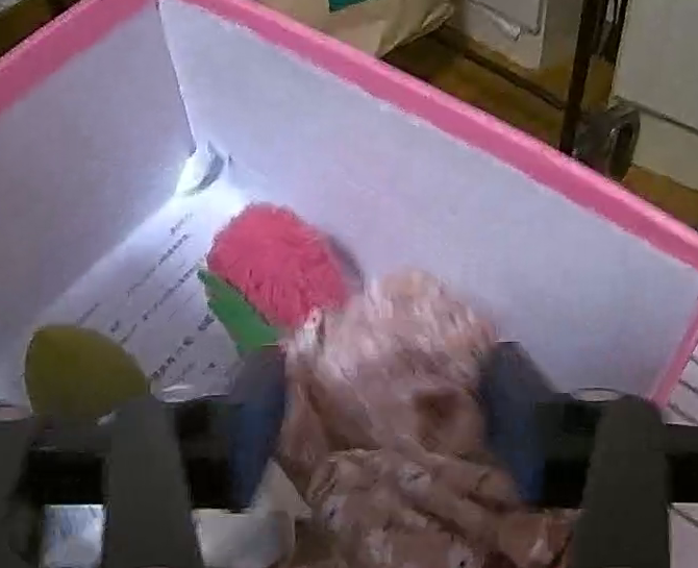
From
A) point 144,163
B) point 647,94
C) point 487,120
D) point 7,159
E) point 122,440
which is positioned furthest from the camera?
point 647,94

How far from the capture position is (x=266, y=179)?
0.289 metres

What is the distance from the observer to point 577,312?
0.210 metres

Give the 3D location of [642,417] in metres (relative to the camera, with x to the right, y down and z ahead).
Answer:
(0.038, 0.018, 0.096)

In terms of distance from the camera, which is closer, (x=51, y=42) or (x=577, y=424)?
(x=577, y=424)

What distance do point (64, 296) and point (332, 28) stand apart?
2.470ft

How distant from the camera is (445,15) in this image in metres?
1.082

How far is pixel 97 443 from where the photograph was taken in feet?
0.294

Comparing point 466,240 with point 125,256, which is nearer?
point 466,240

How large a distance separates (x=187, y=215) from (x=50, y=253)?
6.1 cm

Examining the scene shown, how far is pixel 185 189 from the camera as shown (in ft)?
1.028

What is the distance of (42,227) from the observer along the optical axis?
0.867ft

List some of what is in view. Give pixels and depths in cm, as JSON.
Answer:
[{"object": "box", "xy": [448, 115], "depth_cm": 19.3}, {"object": "pink floral cloth", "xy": [406, 438], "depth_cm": 18.2}]

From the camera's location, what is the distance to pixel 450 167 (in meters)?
0.207

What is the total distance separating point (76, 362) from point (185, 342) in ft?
0.180

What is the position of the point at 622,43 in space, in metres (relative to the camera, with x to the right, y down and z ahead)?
(0.370, -0.320, 0.968)

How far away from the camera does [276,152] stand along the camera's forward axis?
0.878ft

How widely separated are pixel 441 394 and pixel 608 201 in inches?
2.45
